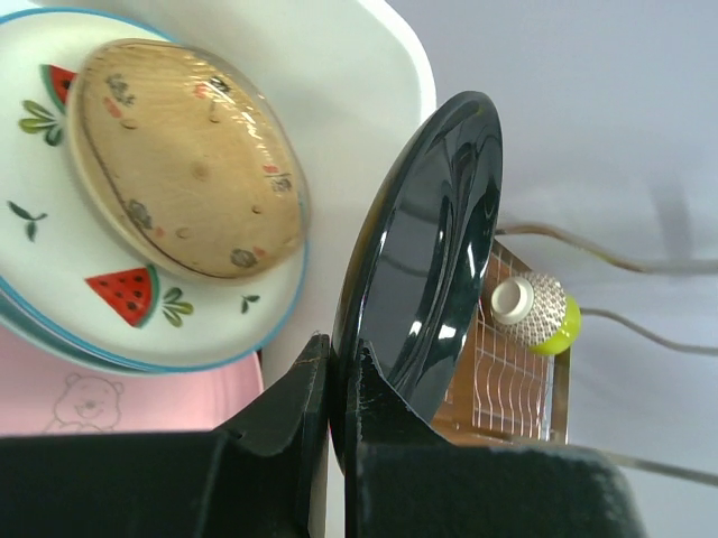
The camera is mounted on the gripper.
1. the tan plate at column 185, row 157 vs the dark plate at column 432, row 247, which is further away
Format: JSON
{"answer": "tan plate"}
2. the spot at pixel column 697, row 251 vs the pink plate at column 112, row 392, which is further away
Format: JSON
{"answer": "spot at pixel column 697, row 251"}
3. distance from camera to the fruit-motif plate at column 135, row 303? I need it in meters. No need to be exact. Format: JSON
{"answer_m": 0.22}
